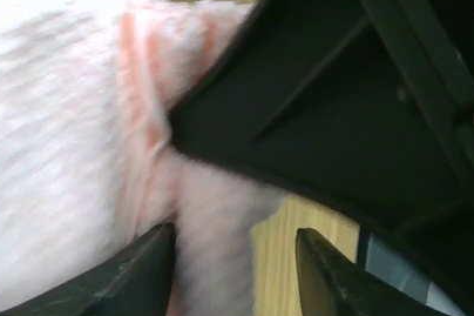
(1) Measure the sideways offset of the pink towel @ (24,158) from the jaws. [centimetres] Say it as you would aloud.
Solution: Left by five centimetres
